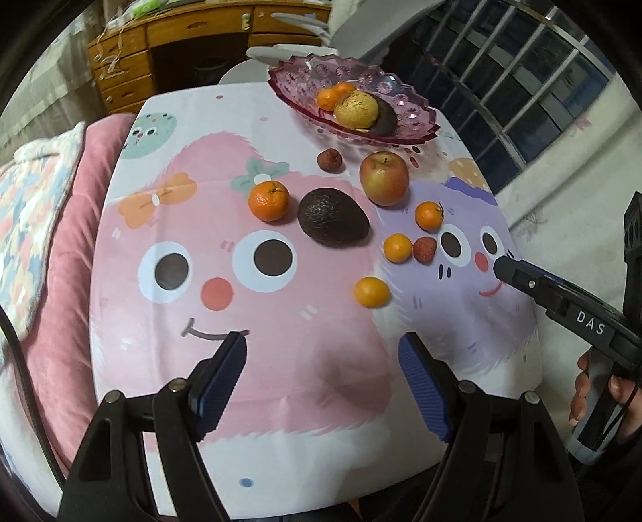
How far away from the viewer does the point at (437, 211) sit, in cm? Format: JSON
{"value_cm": 28.6}
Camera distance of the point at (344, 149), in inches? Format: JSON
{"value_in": 12.9}
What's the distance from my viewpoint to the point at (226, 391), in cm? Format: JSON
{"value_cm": 8.6}
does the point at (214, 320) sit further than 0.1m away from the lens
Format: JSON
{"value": true}
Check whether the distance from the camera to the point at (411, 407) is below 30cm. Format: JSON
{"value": true}
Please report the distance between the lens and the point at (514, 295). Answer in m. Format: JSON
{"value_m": 0.320}
